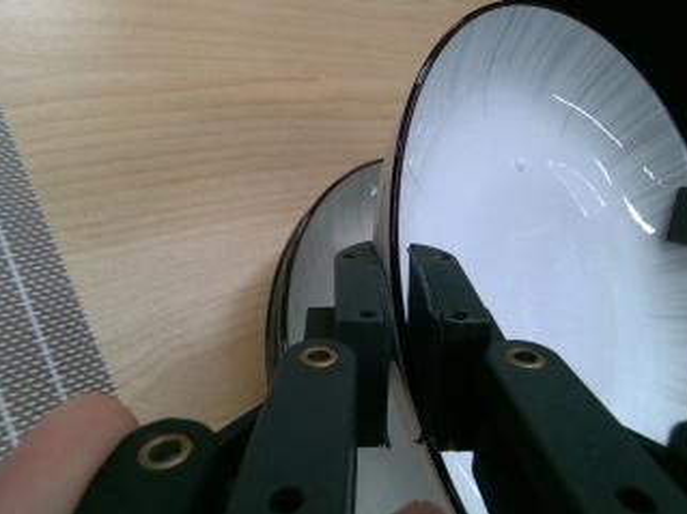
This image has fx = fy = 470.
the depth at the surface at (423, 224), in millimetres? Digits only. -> 144
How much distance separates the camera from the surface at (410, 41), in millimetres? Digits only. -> 334
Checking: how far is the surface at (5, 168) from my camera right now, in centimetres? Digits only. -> 15
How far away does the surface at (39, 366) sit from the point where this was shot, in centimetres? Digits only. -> 13
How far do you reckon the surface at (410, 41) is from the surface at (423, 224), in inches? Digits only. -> 9
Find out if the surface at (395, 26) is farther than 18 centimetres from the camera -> yep
